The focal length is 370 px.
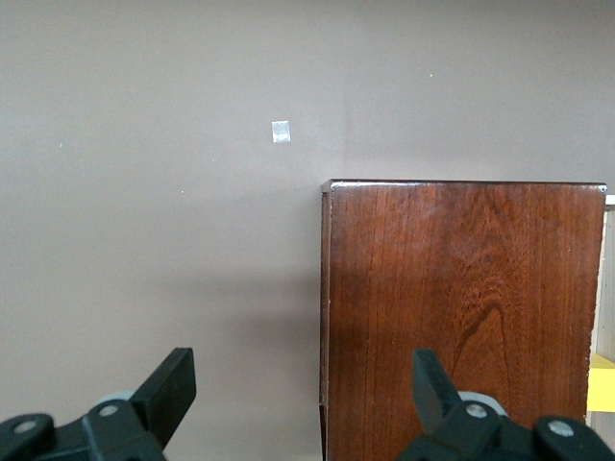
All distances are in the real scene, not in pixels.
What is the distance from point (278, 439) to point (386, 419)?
0.29 metres

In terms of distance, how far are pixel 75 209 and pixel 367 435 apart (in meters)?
0.49

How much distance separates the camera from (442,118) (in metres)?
0.54

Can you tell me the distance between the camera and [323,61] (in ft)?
1.72

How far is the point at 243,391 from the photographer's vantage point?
57.0 cm

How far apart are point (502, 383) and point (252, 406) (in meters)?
0.37

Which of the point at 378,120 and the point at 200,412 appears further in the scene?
the point at 200,412

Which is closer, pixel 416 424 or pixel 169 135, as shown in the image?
pixel 416 424

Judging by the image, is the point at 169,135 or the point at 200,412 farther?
the point at 200,412

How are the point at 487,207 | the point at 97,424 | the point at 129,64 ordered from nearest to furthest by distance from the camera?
the point at 97,424 < the point at 487,207 < the point at 129,64

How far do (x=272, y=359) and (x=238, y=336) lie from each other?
62mm

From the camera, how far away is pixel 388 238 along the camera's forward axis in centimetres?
33.9

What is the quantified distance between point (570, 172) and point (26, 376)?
34.34 inches

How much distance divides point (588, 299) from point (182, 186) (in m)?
0.50

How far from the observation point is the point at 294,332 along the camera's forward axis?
0.56 metres

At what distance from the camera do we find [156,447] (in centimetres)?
8.8

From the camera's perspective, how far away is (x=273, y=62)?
52.2 centimetres

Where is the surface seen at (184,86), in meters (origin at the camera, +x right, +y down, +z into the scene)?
(-0.178, -0.209, 0.523)

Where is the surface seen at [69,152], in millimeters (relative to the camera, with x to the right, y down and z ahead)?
(-345, -118, 529)

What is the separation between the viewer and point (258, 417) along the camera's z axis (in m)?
0.57

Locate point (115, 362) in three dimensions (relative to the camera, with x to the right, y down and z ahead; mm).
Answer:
(-296, 194, 562)

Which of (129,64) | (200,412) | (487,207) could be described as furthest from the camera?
(200,412)

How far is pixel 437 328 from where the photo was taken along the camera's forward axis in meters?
0.35
